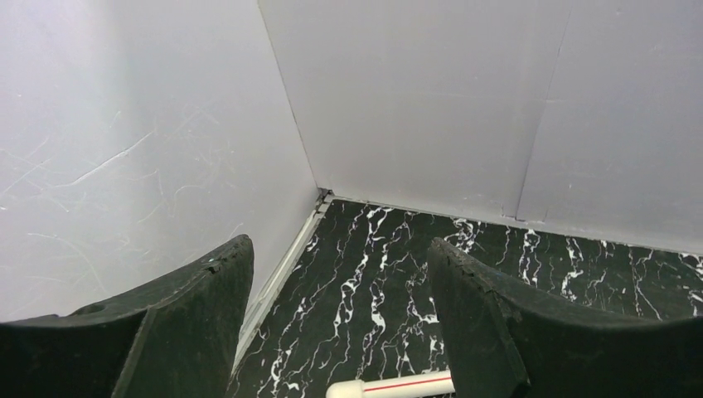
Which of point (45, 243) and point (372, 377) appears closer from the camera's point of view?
point (45, 243)

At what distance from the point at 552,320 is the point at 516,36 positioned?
46.3cm

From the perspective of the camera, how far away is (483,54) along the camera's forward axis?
46.1cm

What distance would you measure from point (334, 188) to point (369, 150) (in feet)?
0.472

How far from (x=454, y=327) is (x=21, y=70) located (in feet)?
1.236

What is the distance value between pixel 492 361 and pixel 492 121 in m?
0.493

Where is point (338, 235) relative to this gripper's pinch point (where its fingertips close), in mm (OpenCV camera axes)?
(-9, 44, 521)

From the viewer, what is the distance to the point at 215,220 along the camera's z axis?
52.3 cm

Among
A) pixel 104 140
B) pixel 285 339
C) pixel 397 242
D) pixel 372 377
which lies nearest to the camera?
pixel 104 140

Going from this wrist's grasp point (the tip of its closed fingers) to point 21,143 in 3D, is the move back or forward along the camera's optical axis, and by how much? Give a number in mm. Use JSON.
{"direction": "forward", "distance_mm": 147}

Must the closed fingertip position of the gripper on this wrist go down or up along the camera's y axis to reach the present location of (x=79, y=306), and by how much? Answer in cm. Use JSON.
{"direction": "down", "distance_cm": 8.8}

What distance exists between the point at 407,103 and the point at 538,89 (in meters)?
0.179

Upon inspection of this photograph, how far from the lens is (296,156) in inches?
27.27

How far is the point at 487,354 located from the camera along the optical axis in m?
0.088

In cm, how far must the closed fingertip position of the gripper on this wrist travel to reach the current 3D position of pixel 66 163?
32.0

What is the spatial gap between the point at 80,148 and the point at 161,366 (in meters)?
0.351

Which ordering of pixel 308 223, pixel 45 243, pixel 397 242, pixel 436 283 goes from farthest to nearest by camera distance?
pixel 308 223 → pixel 397 242 → pixel 45 243 → pixel 436 283

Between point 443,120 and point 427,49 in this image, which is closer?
point 427,49

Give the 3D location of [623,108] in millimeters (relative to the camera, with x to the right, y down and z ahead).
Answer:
(347, -118, 441)

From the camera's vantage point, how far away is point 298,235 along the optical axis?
696 mm

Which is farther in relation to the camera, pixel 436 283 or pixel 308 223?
pixel 308 223

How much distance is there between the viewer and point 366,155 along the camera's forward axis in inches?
25.94

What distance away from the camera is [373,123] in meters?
0.605

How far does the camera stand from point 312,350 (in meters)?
0.521

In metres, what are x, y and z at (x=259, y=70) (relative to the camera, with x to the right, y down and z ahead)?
(-0.133, -0.206, 0.555)

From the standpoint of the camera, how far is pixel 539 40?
42.5 cm

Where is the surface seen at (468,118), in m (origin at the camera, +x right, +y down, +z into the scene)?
(0.183, -0.124, 0.530)
